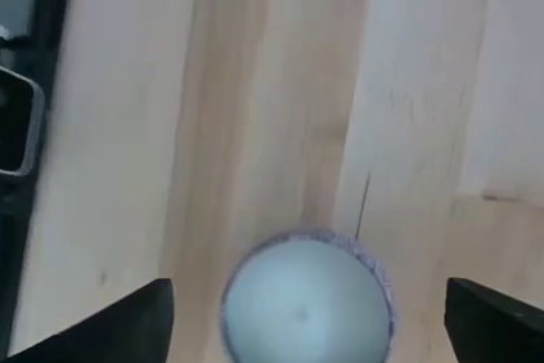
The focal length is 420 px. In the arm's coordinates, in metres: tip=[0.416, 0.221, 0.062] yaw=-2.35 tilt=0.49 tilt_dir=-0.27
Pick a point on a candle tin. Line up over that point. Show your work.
Candle tin: at (308, 336)
Going straight down, the gripper lands at: (336, 293)
Gap right in the picture ≈ -0.010 m
Gap up in the picture ≈ -0.014 m
Picture right, in the arm's axes = (cos(yaw), sin(yaw)) = (cos(-2.35), sin(-2.35)) = (-0.703, -0.711)
Picture up, in the arm's axes = (-sin(yaw), cos(yaw)) = (0.711, -0.703)
Move = gap right · picture right + gap up · picture up = -0.010 · (-0.703, -0.711) + (-0.014) · (0.711, -0.703) = (-0.003, 0.017) m
Target = tip + move = (0.416, 0.221) + (-0.003, 0.017) = (0.413, 0.238) m
Length of the move = √((-0.003)² + 0.017²) = 0.017 m
Lined up to begin with (within 0.02 m)? 0.017 < 0.02, so yes
